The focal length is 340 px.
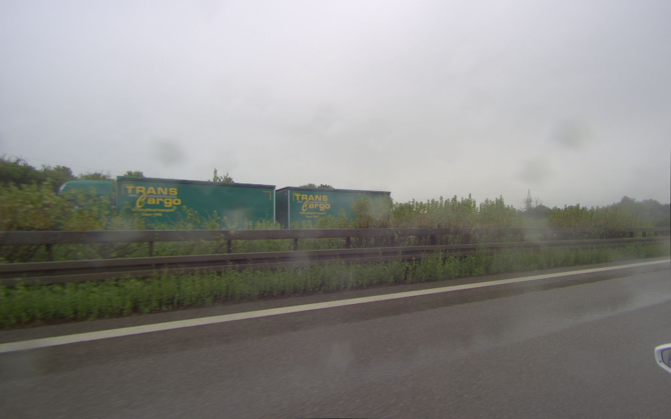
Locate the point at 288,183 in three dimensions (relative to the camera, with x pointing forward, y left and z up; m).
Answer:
(20.51, 2.96, 1.64)

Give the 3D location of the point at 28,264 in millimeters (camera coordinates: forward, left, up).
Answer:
(4787, 4311, -706)

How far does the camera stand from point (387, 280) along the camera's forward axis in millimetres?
7467

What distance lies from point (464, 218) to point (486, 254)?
1123 millimetres

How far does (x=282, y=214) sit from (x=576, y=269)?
48.1ft

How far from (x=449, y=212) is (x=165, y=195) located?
46.2ft

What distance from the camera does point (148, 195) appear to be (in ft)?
55.3

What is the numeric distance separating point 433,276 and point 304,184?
13.8 meters

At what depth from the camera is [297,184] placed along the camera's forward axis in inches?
807

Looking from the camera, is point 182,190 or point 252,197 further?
point 252,197

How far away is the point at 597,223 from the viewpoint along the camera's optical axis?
42.5 feet

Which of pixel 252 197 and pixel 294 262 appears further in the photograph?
pixel 252 197

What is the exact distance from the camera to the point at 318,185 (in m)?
21.5

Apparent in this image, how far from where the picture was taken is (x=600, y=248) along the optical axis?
12494mm

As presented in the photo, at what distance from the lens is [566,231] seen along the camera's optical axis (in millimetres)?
12307

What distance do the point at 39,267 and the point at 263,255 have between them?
329cm

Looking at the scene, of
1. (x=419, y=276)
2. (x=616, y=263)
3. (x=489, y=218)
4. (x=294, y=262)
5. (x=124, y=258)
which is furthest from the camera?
(x=616, y=263)

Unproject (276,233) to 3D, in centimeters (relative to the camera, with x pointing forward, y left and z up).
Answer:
(683, 122, -40)

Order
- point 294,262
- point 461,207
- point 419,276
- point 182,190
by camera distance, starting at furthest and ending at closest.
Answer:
point 182,190 → point 461,207 → point 419,276 → point 294,262

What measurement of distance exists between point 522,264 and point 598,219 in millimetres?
6393

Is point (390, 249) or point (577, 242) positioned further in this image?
point (577, 242)

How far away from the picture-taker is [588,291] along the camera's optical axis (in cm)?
694

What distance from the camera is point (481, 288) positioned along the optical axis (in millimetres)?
8793
